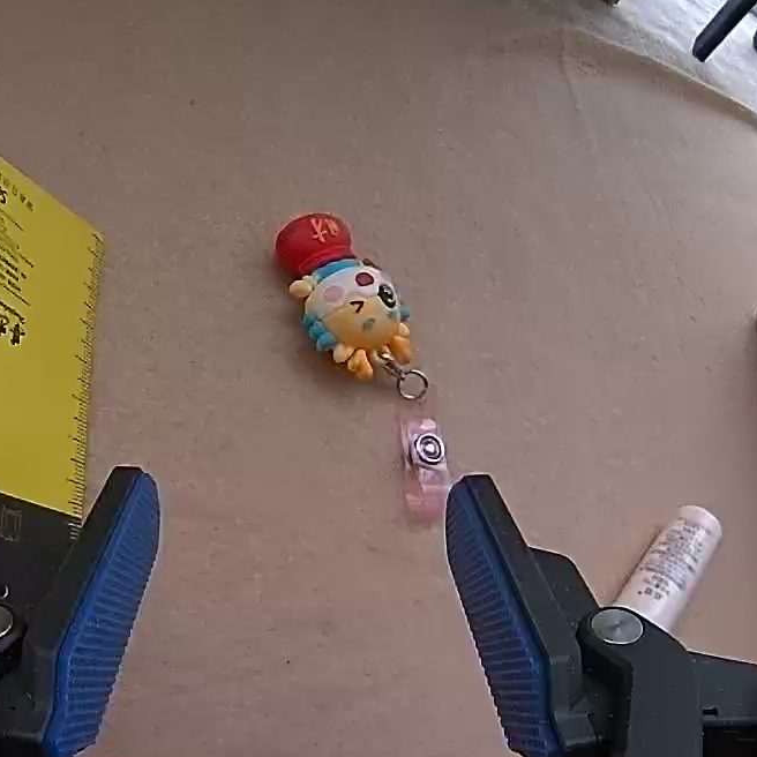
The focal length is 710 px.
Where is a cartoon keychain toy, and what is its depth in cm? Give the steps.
Position in the image: (353, 309)
Endpoints: (300, 216), (385, 372)
Apparent span = sqrt((385 - 300)^2 + (372 - 216)^2) = 178 px
Real span: about 4.8 cm
Distance = focal length * real span / apparent span = 710 * 4.8 / 178 = 19.1 cm
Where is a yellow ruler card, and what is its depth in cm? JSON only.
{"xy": [7, 435], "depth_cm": 13.0}
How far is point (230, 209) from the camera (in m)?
0.20
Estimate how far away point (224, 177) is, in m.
0.21
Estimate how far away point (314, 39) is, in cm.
25.3
